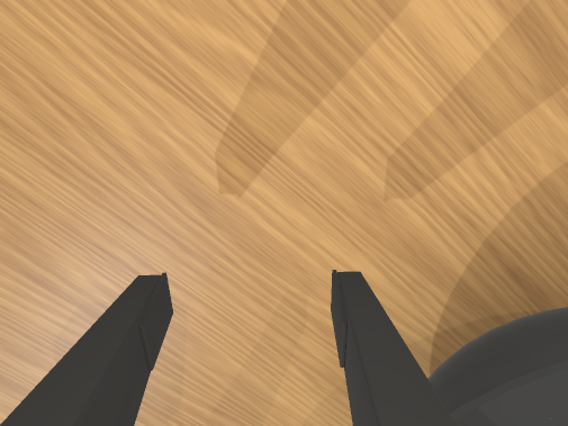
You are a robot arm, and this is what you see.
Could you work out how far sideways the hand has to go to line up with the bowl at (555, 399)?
About 11.3cm right, I think.

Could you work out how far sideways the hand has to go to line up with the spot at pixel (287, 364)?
About 1.1cm right, I think.

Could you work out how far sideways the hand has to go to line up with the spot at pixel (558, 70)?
About 8.1cm right, I think.

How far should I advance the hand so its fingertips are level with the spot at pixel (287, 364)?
2.4cm more.

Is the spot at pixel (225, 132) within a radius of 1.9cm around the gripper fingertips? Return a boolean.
False

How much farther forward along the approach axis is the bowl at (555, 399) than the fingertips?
1.6cm along the approach axis.

